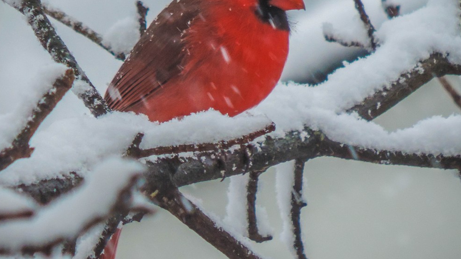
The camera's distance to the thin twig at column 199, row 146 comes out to 27.4 centimetres.
